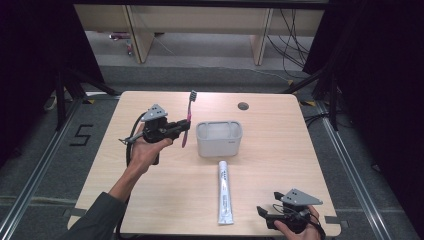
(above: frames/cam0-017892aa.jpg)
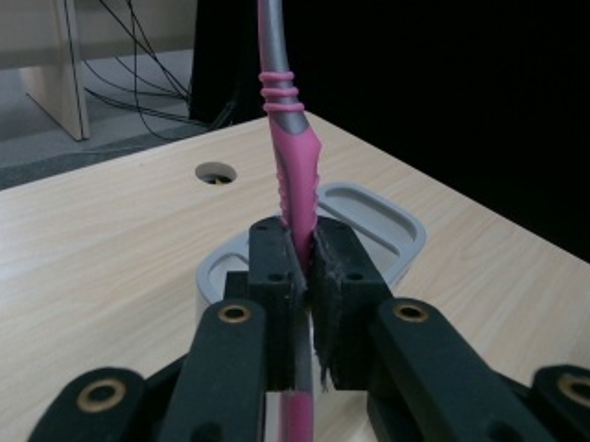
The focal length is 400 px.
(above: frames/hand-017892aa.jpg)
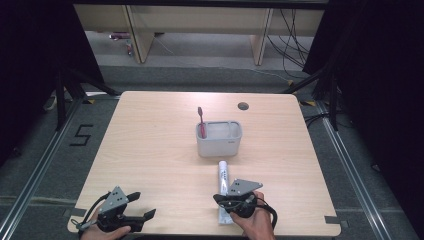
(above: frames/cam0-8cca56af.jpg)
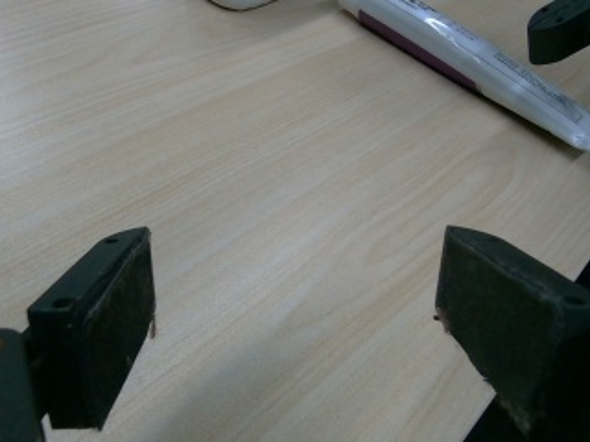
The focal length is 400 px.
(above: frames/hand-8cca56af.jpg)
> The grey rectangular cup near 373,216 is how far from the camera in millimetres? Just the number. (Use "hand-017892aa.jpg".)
280
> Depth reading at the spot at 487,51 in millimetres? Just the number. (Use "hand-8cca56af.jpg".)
256
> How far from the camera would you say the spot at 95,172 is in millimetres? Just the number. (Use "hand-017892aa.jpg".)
424
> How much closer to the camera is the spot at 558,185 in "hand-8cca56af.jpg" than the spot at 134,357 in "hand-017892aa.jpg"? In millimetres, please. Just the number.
41
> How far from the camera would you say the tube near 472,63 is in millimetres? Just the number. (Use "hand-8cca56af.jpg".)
256
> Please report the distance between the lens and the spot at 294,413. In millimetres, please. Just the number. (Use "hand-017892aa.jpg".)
95
